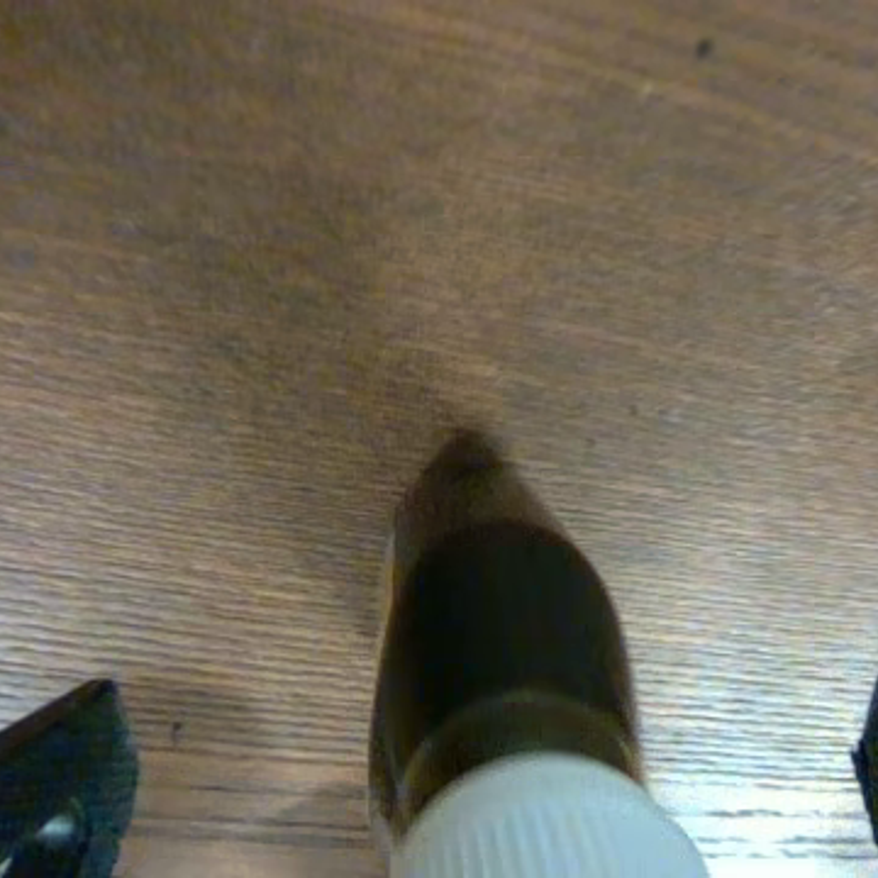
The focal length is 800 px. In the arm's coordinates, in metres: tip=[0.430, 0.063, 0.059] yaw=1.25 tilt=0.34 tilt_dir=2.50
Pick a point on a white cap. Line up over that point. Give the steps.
White cap: pixel (542, 815)
Where the gripper would land: (463, 557)
Error right in the picture ~ 0.000 m
Error up in the picture ~ 0.009 m (measured in the arm's xy plane; from this camera angle, the point appears below the landing spot)
Picture right, in the arm's axes = (cos(yaw), sin(yaw)) = (cos(1.25), sin(1.25)) = (0.315, 0.949)
Picture up, in the arm's axes = (-sin(yaw), cos(yaw)) = (-0.949, 0.315)
Move = error right * picture right + error up * picture up = 0.000 * (0.315, 0.949) + 0.009 * (-0.949, 0.315) = (-0.009, 0.003) m
New position = tip + move = (0.430, 0.063) + (-0.009, 0.003) = (0.421, 0.066) m
Distance to move = sqrt((-0.009)**2 + 0.003**2) = 0.009 m
Already lined up (within 0.02 m)? 0.009 < 0.02, so yes
